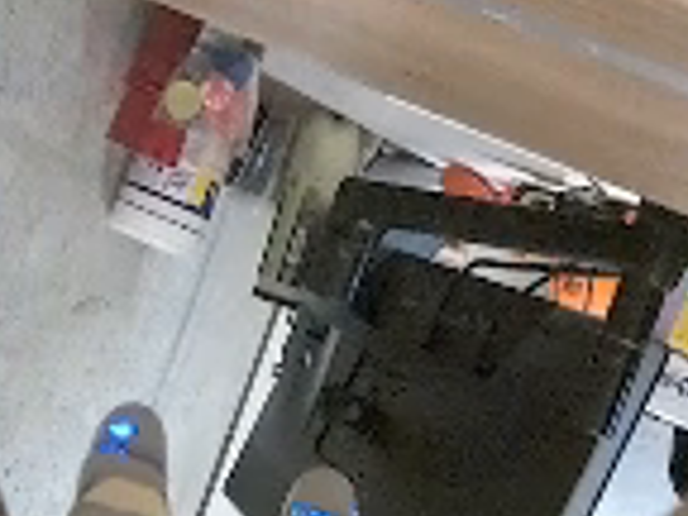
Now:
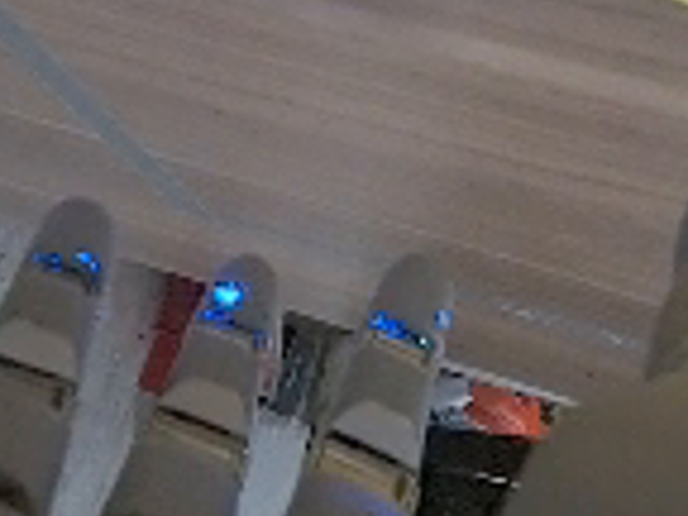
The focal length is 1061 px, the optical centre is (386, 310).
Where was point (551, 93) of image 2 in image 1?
out of view
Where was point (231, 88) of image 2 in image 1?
out of view
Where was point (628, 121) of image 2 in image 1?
out of view
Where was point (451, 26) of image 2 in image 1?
out of view
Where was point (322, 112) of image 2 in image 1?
out of view
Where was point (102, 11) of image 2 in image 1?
out of view
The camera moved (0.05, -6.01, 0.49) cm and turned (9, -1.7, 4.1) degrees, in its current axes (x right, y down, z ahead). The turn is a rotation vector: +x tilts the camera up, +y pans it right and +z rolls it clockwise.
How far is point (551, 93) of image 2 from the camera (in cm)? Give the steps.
In image 1: out of view, so can't triangulate
Depth ≈ 25.9 cm
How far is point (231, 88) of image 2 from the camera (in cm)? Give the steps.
In image 1: out of view, so can't triangulate
Depth ≈ 35.1 cm
